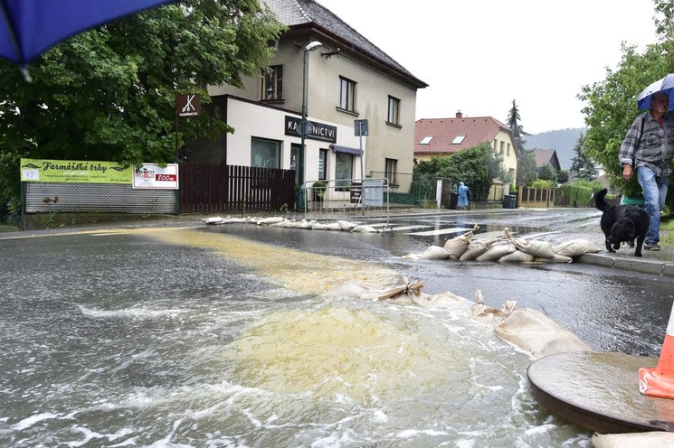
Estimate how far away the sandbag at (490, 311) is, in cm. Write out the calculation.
Endpoints: (474, 296), (516, 308)
True size ≈ 32.1 cm
Size in pixels = sqrt((516 - 474)^2 + (308 - 296)^2) = 44 px
Focal length ≈ 520 px
Distance from the camera = focal length * true size / size in pixels = 520 * 32.1 / 44 = 379.4 cm
